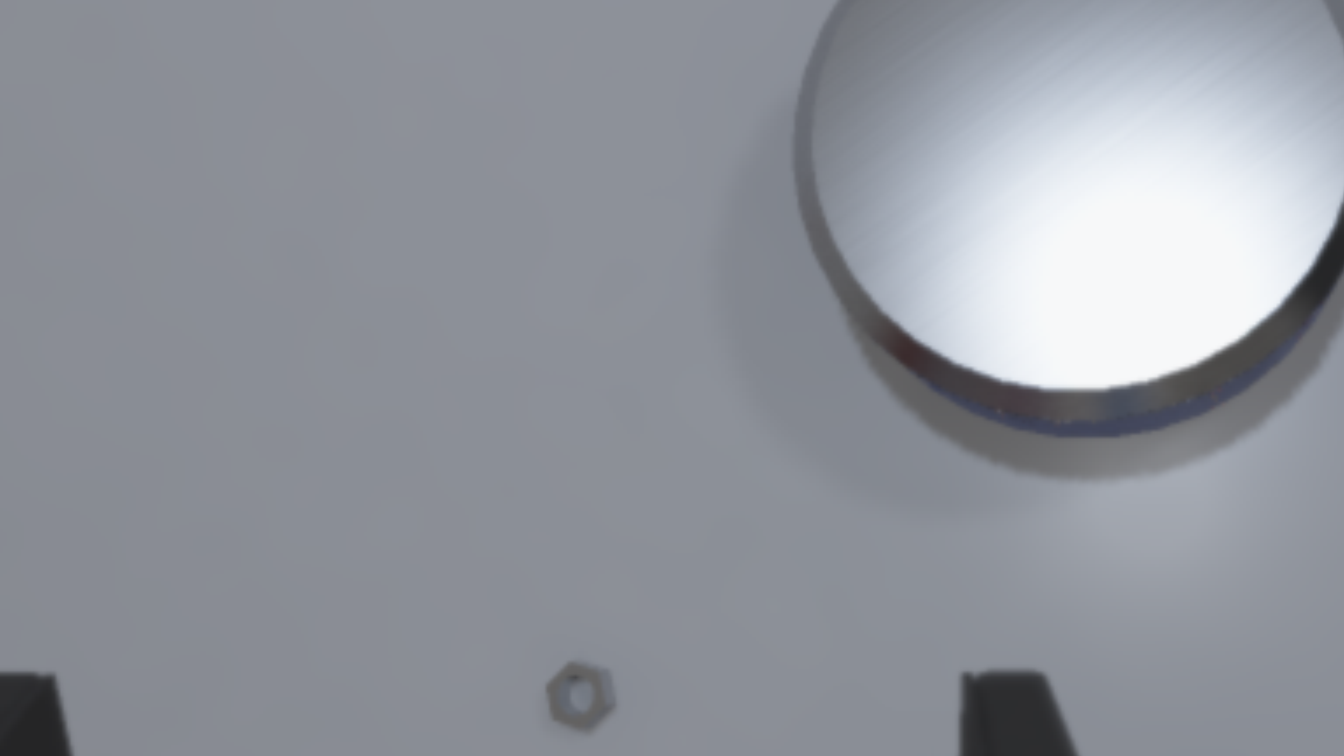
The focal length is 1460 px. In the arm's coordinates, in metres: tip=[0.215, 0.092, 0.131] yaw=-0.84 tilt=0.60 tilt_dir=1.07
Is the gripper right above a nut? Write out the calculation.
Nut: pixel (568, 708)
Spot straight below the gripper: (880, 648)
Error right in the image ≈ -0.052 m
Error up in the image ≈ -0.010 m
Image right, in the arm's axes = (cos(yaw), sin(yaw)) = (cos(-0.84), sin(-0.84)) = (0.667, -0.745)
Image up, in the arm's axes = (-sin(yaw), cos(yaw)) = (0.745, 0.667)
Move = error right · image right + error up · image up = -0.052 · (0.667, -0.745) + (-0.010) · (0.745, 0.667) = (-0.042, 0.032) m
New position = tip + move = (0.215, 0.092) + (-0.042, 0.032) = (0.173, 0.124) m
Distance to move = √((-0.042)² + 0.032²) = 0.053 m
Lined up (within 0.02 m)? 0.053 ≥ 0.02, so no
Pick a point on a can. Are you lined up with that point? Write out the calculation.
Can: pixel (1090, 148)
Spot straight below the gripper: (880, 648)
Error right in the image ≈ 0.038 m
Error up in the image ≈ 0.071 m
Image right, in the arm's axes = (cos(yaw), sin(yaw)) = (cos(-0.84), sin(-0.84)) = (0.667, -0.745)
Image up, in the arm's axes = (-sin(yaw), cos(yaw)) = (0.745, 0.667)
Move = error right · image right + error up · image up = 0.038 · (0.667, -0.745) + 0.071 · (0.745, 0.667) = (0.078, 0.019) m
New position = tip + move = (0.215, 0.092) + (0.078, 0.019) = (0.293, 0.111) m
Distance to move = √(0.078² + 0.019²) = 0.080 m
Lined up (within 0.02 m)? 0.080 ≥ 0.02, so no
